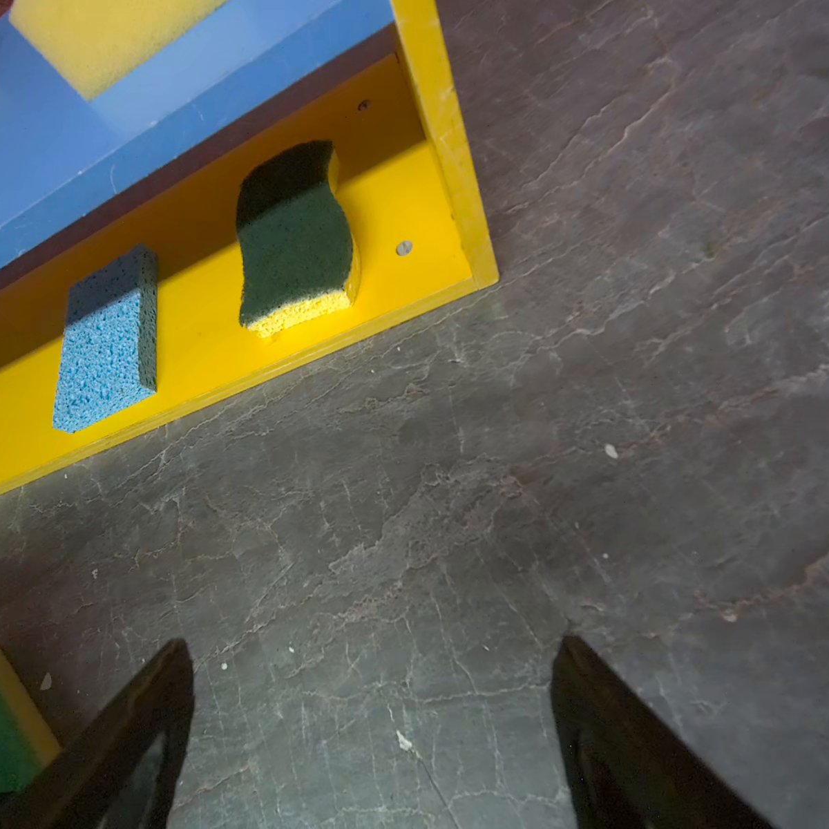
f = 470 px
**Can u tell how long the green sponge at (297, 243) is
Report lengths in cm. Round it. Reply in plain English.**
End to end, the green sponge at (297, 243) spans about 11 centimeters.

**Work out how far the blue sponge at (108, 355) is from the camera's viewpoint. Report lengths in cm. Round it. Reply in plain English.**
Relative to the camera, the blue sponge at (108, 355) sits at a depth of 31 centimeters.

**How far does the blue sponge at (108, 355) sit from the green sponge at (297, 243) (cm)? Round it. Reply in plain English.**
The segment joining the green sponge at (297, 243) and the blue sponge at (108, 355) has a length of 15 centimeters.

